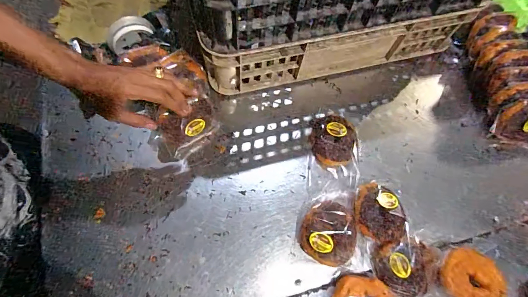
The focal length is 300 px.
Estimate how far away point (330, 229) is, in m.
0.519
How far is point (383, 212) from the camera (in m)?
0.538
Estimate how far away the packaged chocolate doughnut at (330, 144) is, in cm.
61.4
